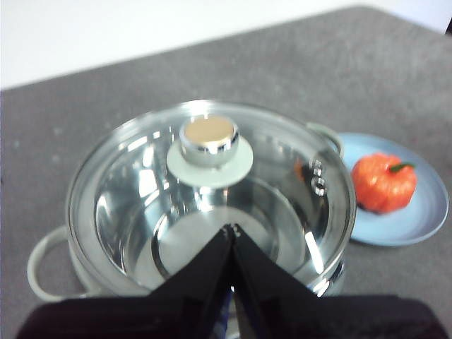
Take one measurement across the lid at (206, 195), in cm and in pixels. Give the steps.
True size ≈ 23.9 cm
Endpoints: (68, 201), (352, 190)
Apparent size = √((352 − 68)² + (201 − 190)²) = 284 px
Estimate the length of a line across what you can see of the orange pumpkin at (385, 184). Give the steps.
True size ≈ 7.8 cm
Endpoints: (378, 152), (391, 210)
Apparent size = √((391 − 378)² + (210 − 152)²) = 59 px
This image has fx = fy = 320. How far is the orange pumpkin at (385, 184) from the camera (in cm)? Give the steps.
Distance = focal length × true size / apparent size = 320 × 7.8 / 59 = 42.3 cm
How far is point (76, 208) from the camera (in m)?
0.27
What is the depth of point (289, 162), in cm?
34.2
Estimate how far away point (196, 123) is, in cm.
25.1
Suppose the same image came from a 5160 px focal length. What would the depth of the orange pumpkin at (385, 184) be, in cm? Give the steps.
Distance = focal length × true size / apparent size = 5160 × 7.8 / 59 = 682.2 cm
